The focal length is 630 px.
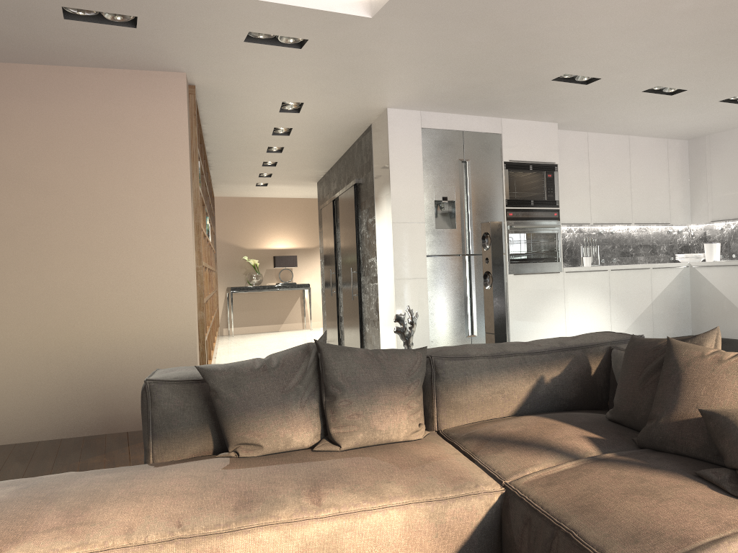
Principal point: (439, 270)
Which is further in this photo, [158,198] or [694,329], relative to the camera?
[694,329]

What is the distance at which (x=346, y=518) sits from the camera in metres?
1.73

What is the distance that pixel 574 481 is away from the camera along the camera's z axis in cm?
178

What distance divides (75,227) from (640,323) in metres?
5.50

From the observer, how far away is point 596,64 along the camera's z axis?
4.67 metres

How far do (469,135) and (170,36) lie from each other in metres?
2.95

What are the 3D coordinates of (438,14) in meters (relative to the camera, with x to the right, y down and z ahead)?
(0.00, -1.47, 3.65)

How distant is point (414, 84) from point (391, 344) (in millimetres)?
2326

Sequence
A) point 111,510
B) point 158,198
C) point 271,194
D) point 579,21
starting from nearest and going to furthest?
point 111,510, point 579,21, point 158,198, point 271,194

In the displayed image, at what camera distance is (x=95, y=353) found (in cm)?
430

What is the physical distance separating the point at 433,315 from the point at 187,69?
2882 millimetres

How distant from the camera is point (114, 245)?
435 cm

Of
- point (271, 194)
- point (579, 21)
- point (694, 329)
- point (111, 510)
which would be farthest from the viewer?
point (271, 194)

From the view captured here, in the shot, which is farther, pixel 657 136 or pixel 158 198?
pixel 657 136

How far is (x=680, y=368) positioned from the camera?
6.71 ft

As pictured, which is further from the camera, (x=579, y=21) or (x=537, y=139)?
(x=537, y=139)

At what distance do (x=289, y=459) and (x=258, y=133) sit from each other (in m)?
5.06

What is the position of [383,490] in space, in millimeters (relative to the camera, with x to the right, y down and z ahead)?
(-159, 636, 1828)

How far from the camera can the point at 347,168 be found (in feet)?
25.0

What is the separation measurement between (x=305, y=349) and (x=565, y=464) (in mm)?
1010

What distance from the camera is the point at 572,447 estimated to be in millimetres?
2068

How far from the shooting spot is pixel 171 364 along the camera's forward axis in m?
4.45

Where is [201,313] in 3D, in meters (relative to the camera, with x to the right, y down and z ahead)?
(-1.79, 0.33, 4.77)
